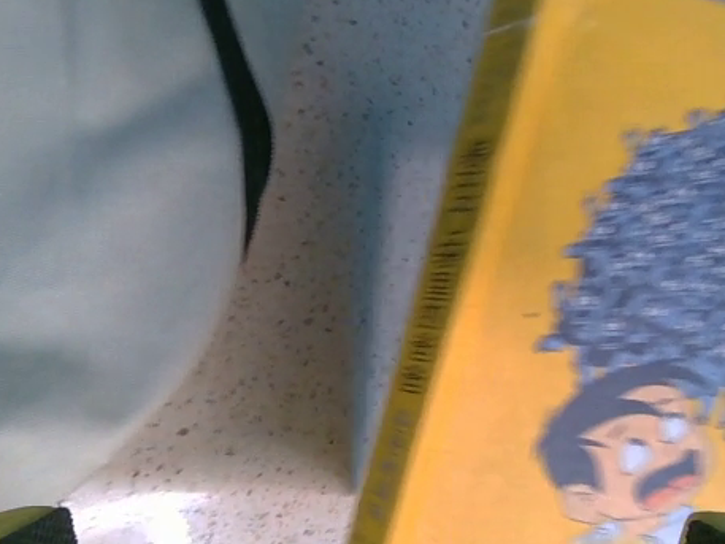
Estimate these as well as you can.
To push the bag located at x=16, y=221 off the farther of the photo's left and right edges, which side of it do I poke, left or right?
Answer:
left
If only the right half of the picture were blacked out, would the book located at x=617, y=413 be mostly blacked out too?
Answer:
yes
To slide the book located at x=617, y=413 away from the centre of the photo, which side of it should I push, right or left?
Answer:
left
